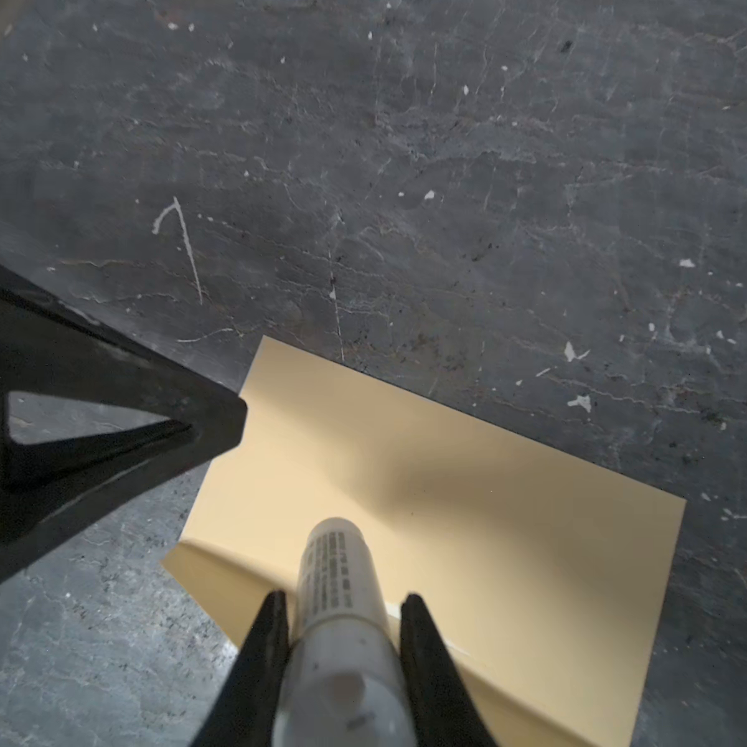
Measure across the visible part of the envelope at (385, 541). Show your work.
Physical span ≈ 22.0 cm
Edge pixels: (207, 472), (652, 645)
Apparent span = √((652 − 207)² + (645 − 472)²) = 477 px
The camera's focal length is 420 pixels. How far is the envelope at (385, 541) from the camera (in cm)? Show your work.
Depth = focal length × physical span ÷ apparent span = 420 × 22.0 ÷ 477 = 19.4 cm
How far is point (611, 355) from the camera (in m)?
0.211
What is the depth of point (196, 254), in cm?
24.8
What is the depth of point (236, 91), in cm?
27.1
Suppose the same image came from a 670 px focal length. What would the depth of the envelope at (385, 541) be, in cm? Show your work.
Depth = focal length × physical span ÷ apparent span = 670 × 22.0 ÷ 477 = 30.9 cm
